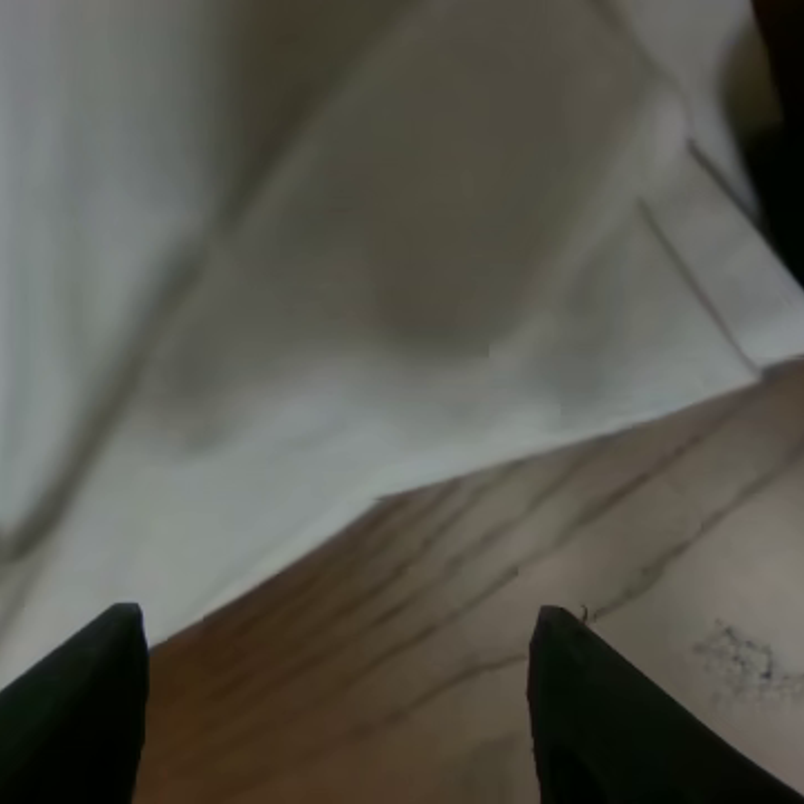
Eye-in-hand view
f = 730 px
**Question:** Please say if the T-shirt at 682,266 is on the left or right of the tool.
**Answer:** right

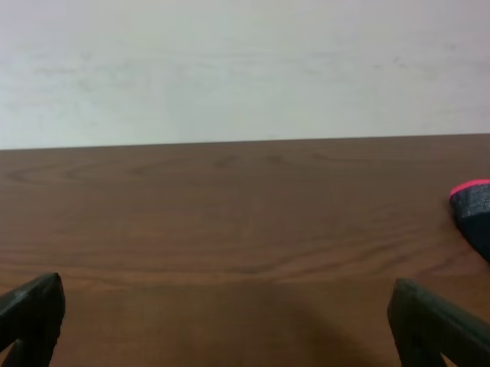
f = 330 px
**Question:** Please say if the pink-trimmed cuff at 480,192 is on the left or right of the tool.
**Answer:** right

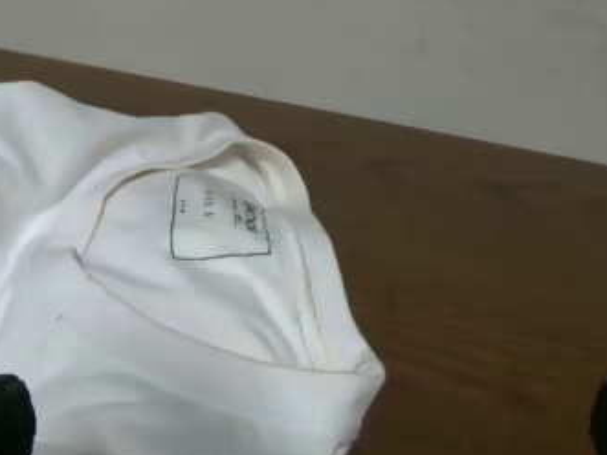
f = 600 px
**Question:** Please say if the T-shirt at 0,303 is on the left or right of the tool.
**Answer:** left

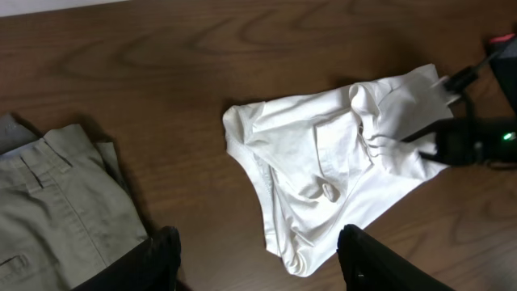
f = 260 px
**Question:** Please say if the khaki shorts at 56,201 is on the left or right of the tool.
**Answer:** left

